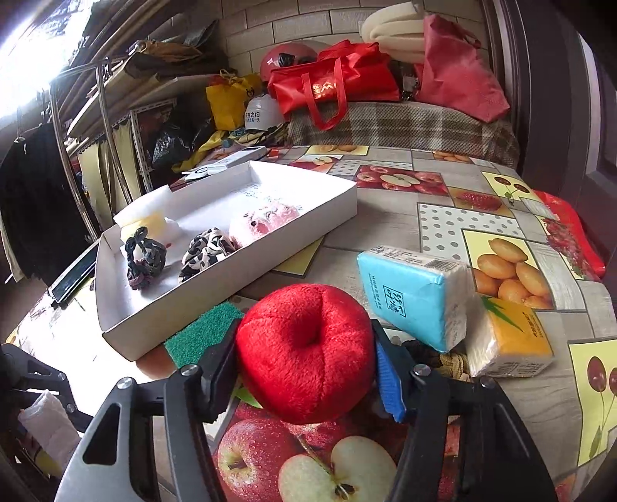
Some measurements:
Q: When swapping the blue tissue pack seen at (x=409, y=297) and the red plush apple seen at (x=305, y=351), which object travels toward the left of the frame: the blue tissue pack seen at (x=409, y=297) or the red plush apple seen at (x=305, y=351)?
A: The blue tissue pack.
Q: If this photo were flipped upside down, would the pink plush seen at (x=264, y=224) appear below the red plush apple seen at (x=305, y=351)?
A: Yes.
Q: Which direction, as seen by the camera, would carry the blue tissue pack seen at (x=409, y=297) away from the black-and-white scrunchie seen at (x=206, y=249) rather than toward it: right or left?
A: Right.
